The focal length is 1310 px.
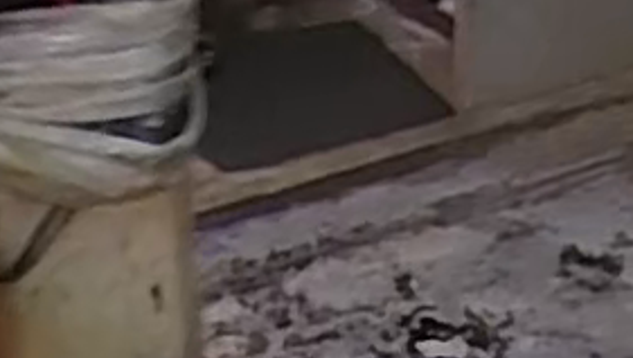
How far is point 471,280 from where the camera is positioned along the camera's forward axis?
6.862 ft

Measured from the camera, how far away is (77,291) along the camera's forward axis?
0.795 meters

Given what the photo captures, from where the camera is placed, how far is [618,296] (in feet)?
6.482

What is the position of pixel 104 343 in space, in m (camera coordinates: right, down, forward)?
(-0.135, 0.105, 0.826)

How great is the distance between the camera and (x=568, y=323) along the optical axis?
1.958 metres

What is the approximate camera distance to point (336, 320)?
6.315 ft

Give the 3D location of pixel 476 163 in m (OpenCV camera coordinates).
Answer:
(0.272, -0.026, 2.285)

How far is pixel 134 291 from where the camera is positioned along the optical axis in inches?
32.50

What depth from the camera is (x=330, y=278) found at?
2.051 m

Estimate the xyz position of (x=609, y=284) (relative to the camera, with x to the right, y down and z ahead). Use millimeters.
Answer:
(446, 163, 2045)

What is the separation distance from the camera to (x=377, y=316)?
6.416ft

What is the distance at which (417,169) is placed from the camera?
89.03 inches

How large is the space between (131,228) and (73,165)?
0.102m

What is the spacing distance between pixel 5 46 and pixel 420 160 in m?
1.627
